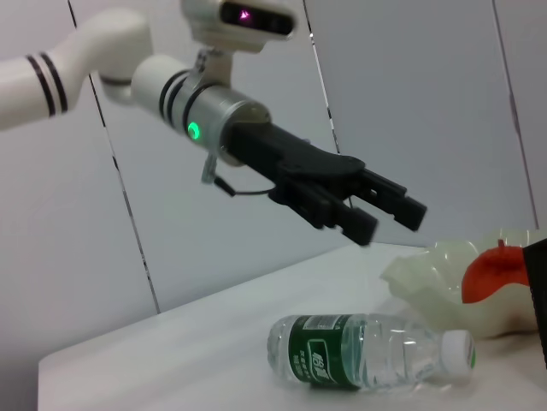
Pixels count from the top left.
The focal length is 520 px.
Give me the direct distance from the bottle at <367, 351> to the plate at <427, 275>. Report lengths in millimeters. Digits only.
213

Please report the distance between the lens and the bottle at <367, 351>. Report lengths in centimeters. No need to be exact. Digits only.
42

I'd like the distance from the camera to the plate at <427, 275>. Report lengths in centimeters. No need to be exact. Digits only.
60

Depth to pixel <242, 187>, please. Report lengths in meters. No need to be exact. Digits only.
0.94

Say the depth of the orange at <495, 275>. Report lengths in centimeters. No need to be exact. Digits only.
49

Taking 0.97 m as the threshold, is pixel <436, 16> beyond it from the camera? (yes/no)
no

